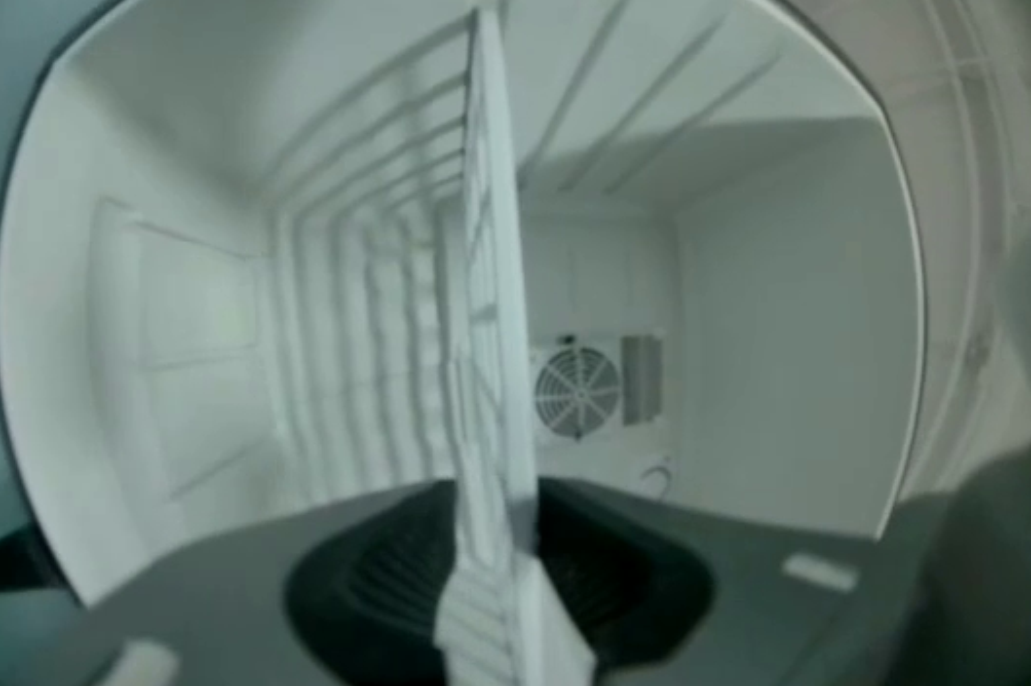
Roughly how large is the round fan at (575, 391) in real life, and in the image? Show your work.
Actual size ≈ 8.5 cm
Opposite edges: (545, 428), (606, 354)
Size in the image = √((606 - 545)² + (428 - 354)²) = 96 px
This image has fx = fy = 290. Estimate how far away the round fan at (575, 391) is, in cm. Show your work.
Distance from the camera = focal length · actual size / size in the image = 290 · 8.5 / 96 = 25.7 cm
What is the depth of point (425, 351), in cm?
22.7
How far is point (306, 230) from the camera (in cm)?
18.9
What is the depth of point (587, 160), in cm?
17.7
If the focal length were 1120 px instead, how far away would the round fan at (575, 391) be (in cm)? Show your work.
Distance from the camera = focal length · actual size / size in the image = 1120 · 8.5 / 96 = 99.2 cm
